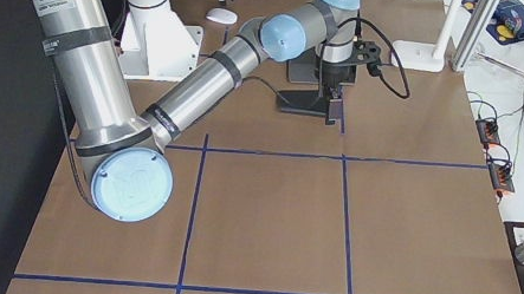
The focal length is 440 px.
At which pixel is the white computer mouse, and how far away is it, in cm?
(219, 14), 158.0 cm
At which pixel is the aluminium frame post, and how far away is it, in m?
(459, 61), 1.412 m
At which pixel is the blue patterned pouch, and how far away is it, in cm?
(512, 19), 172.2 cm
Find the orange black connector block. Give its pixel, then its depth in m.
(498, 157), 1.362 m
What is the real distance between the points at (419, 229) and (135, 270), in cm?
71.4
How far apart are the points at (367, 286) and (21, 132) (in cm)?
99.6
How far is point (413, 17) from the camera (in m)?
1.624
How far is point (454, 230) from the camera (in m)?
1.110
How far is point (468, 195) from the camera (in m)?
1.169
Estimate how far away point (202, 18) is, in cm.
160.1
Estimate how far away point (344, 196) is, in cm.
116.4
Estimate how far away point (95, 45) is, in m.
0.599
